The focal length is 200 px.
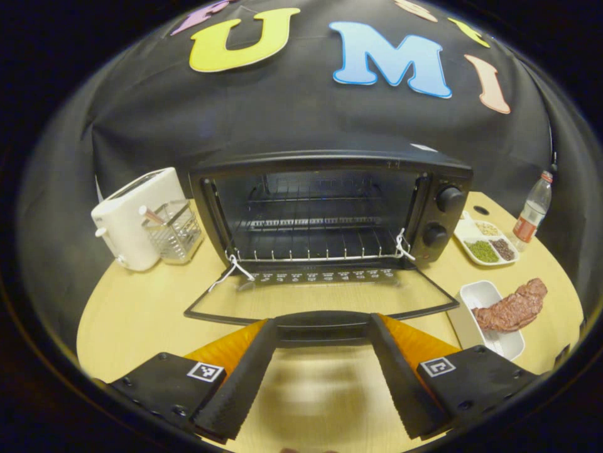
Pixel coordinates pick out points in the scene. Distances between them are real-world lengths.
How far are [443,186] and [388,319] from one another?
0.607ft

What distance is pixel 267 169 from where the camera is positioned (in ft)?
0.64

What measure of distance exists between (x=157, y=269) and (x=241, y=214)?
0.25 meters

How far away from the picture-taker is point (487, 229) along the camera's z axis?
1.062 feet

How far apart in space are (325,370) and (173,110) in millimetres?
752

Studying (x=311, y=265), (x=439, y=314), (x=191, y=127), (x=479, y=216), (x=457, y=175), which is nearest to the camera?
(x=457, y=175)

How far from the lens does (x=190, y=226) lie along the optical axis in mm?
379

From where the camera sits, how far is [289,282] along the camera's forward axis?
0.29 metres

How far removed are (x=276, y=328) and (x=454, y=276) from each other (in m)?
0.30

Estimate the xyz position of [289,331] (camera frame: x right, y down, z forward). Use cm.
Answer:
(-1.1, 9.3, 13.9)

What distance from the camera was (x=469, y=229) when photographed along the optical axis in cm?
33.4

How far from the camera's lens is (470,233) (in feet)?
1.06

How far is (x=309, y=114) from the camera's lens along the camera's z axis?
1.452ft

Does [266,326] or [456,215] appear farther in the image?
[456,215]

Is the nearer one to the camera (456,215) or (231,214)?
(456,215)

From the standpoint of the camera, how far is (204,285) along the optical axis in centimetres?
30.3

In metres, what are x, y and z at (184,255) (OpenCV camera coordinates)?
(-0.233, 0.064, 0.348)
